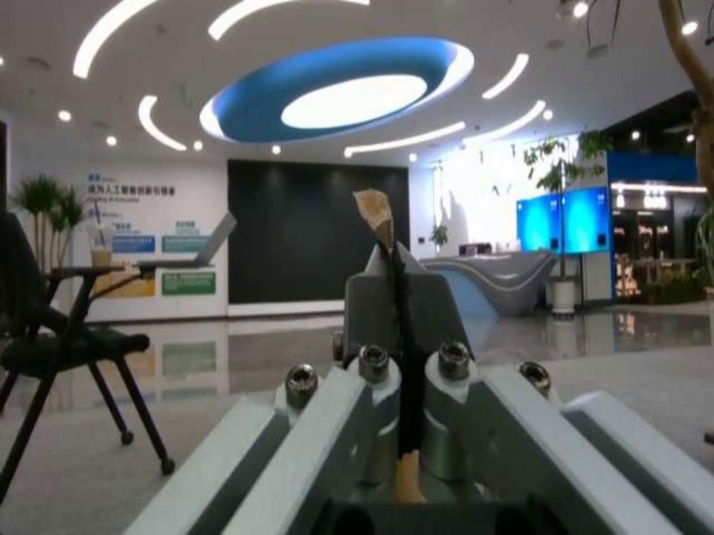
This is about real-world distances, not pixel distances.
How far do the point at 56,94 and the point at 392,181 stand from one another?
5297mm

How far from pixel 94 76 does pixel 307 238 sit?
3558mm

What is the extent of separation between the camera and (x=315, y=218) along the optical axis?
21.892 ft

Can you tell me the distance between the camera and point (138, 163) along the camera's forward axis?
21.329 feet

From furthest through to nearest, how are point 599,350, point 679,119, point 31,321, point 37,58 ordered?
point 679,119
point 37,58
point 599,350
point 31,321

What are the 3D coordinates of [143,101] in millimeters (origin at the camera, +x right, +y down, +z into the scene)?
(-3176, -1792, 5215)

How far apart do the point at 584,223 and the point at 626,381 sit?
3.947 metres

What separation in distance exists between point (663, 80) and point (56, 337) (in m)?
6.723

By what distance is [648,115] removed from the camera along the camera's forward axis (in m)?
5.777

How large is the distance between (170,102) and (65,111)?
66.58 inches

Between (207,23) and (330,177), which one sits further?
(330,177)

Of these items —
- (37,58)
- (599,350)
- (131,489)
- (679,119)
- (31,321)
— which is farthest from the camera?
(679,119)

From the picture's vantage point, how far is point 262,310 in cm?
661.9

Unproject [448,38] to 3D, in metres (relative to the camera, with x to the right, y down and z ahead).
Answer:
(1.052, -2.010, 4.240)

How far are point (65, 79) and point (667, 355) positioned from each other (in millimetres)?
7240

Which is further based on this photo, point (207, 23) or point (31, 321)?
point (207, 23)

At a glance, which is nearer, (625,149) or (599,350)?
(599,350)

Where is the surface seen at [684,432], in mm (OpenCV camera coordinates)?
(1535, 598, 1687)

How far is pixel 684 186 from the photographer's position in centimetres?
591.4

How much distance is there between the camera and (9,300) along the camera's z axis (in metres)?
1.165

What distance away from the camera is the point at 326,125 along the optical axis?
5.875 metres

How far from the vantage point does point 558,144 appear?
6060mm

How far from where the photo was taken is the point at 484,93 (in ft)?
17.051
